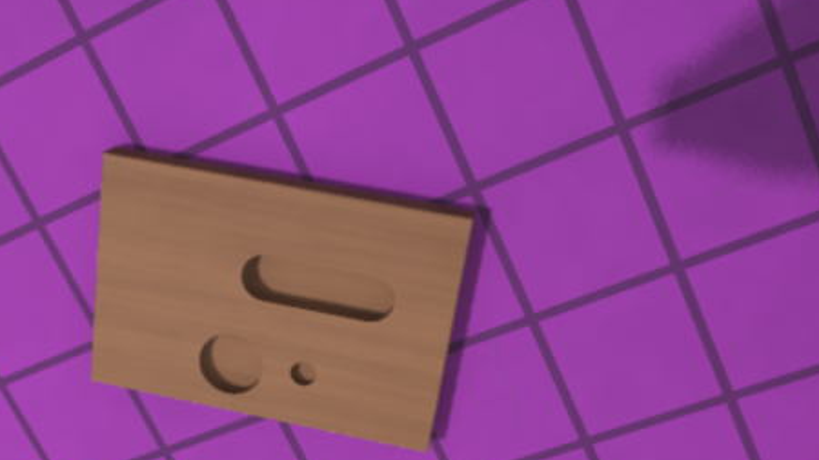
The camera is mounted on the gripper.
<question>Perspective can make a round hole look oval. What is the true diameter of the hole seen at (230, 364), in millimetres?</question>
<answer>20</answer>
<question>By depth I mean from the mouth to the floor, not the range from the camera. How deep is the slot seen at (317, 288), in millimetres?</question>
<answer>7</answer>
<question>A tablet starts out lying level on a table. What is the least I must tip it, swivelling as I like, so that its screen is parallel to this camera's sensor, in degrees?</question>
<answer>17</answer>
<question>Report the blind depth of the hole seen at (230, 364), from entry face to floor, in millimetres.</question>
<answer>5</answer>
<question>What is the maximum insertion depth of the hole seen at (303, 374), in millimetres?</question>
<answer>4</answer>
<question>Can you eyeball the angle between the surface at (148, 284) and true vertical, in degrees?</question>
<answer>90</answer>
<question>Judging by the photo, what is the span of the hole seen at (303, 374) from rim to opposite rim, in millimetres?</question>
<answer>8</answer>
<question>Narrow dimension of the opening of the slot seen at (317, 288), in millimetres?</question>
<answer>15</answer>
